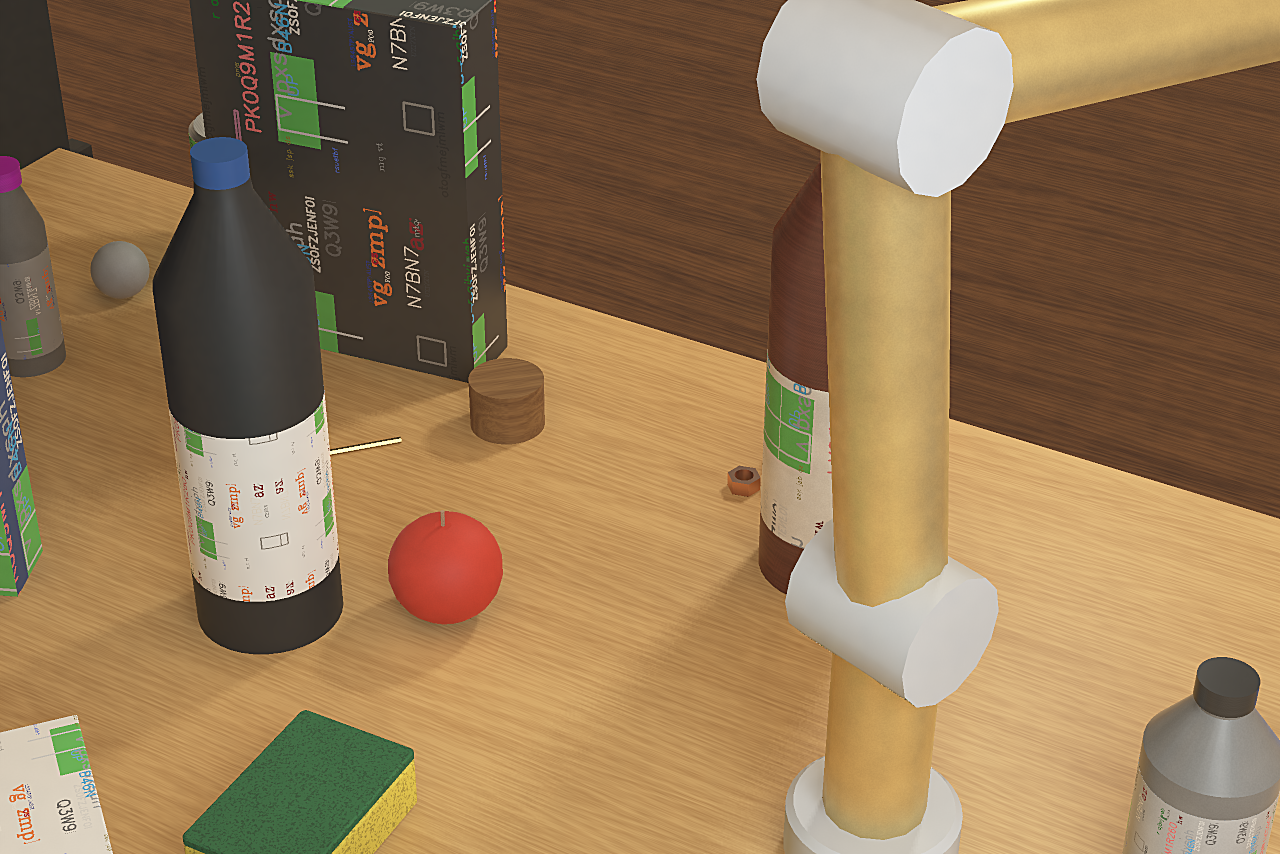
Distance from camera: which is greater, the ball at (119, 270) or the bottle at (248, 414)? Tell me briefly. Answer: The ball, it's more distant.
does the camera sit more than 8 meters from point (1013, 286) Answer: no
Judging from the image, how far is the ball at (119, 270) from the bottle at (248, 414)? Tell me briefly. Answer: I get 0.45 meters.
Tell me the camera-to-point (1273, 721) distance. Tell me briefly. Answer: 1.26 meters.
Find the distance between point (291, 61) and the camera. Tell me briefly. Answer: Somewhere near 1.47 meters.
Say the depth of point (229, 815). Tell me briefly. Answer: Around 1.14 meters.
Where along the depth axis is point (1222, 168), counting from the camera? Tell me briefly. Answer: It's roughly 3.77 meters from the lens.
